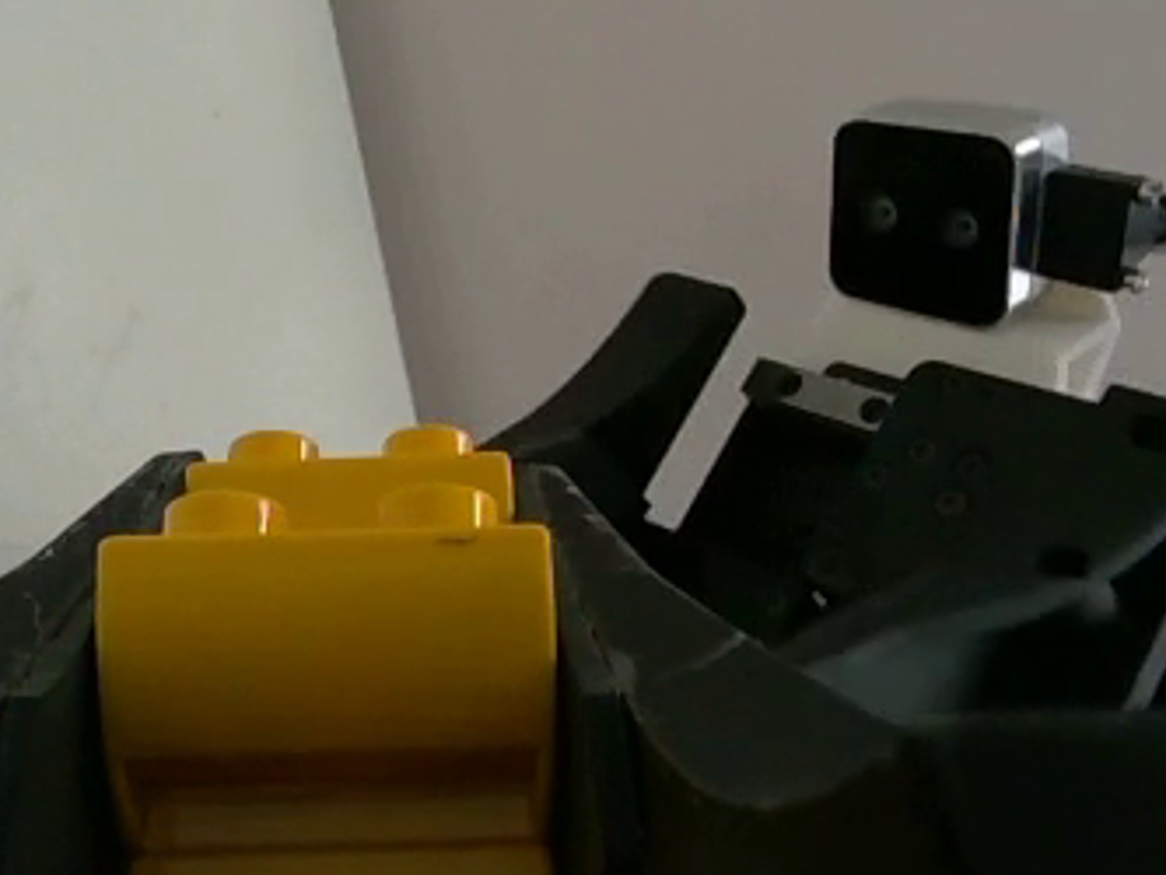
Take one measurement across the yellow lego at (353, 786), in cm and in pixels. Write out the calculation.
Physical size ≈ 3.1 cm
Edge pixels: (116, 792), (550, 782)
Apparent size = sqrt((550 - 116)^2 + (792 - 782)^2) = 434 px
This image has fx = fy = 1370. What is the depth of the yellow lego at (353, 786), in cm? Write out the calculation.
Depth = focal length * physical size / apparent size = 1370 * 3.1 / 434 = 9.8 cm
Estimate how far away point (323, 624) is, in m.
0.094
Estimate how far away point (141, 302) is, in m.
0.485
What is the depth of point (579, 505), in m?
0.128
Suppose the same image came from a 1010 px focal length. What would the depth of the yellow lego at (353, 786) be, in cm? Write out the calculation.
Depth = focal length * physical size / apparent size = 1010 * 3.1 / 434 = 7.2 cm
